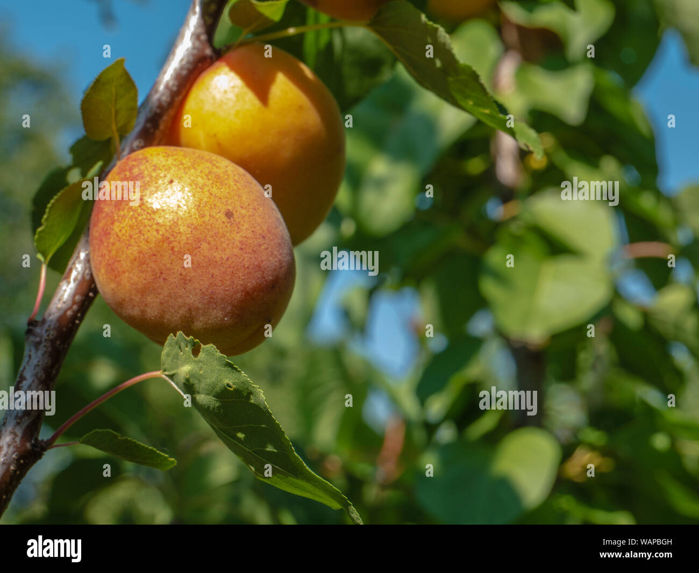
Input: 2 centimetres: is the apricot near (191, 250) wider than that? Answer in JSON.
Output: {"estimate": true}
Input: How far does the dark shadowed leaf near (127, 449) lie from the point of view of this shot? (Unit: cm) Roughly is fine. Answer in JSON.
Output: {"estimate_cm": 20}
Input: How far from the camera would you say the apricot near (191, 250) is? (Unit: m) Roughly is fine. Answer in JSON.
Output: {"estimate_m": 0.20}
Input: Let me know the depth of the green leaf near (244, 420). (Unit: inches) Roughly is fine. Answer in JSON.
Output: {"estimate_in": 7}
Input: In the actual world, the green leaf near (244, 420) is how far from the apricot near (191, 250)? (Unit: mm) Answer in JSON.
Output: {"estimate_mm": 38}
